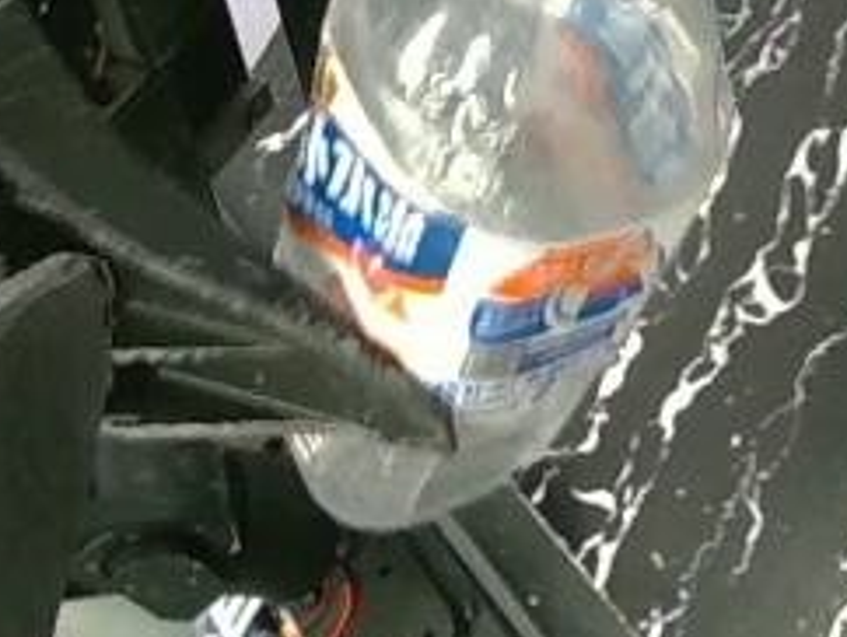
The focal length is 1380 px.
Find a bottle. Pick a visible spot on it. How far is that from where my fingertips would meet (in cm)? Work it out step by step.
Where the fingertips would meet: pixel (501, 295), depth: about 14.9 cm
Bottle: pixel (523, 117), depth: about 21.0 cm
Ahead = object depth - fingertip depth = 21.0 - 14.9 = 6.1 cm
Right of the fingertips: about 0.3 cm
Down from the fingertips: about -1.9 cm
Distance = sqrt(ahead^2 + right^2 + down^2) = sqrt(6.1^2 + 0.3^2 + (-1.9)^2) = 6.4 cm
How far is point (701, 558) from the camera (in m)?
0.498
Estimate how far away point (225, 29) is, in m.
0.320
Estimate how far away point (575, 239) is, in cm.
21.9
